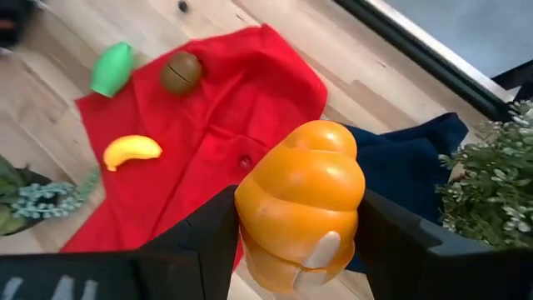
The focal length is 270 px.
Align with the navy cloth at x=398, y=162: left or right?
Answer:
right
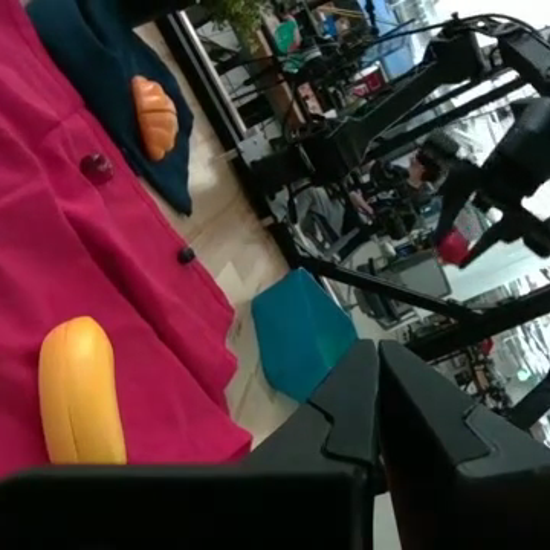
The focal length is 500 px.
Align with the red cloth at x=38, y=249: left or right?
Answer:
left
